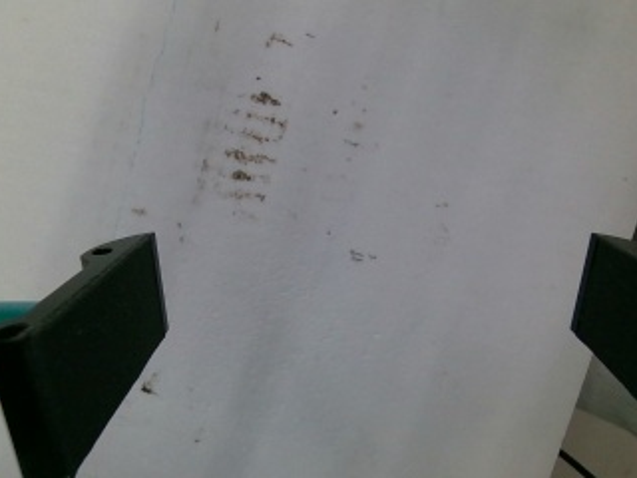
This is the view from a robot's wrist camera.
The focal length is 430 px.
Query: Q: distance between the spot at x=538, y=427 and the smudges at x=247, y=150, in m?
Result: 0.247 m
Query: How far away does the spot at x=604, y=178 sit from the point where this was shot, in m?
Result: 0.257 m
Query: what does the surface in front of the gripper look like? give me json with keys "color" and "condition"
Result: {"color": "white", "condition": "marked with dark brown smudges"}
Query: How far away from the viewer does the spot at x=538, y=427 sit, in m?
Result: 0.267 m
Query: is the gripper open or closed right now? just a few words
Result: it's wide open
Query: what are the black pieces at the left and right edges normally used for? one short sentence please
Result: they're gripper fingers, used for grabbing and holding things.
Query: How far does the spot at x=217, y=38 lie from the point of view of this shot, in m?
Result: 0.241 m
